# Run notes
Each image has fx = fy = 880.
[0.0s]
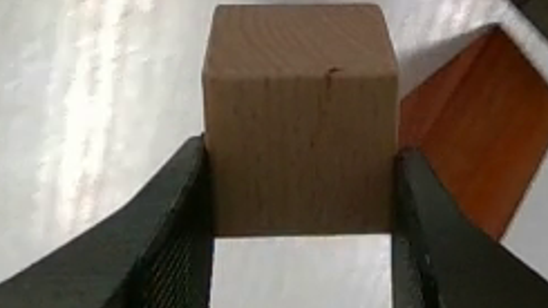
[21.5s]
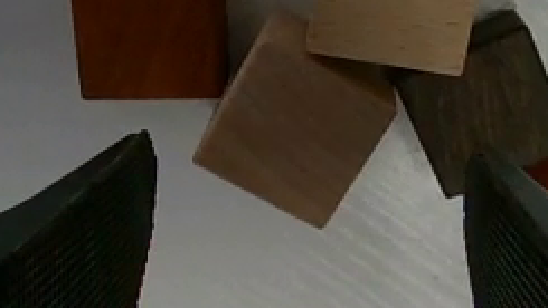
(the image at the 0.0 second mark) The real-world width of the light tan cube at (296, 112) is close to 2.8 cm.
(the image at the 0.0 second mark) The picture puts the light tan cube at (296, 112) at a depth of 12.8 cm.
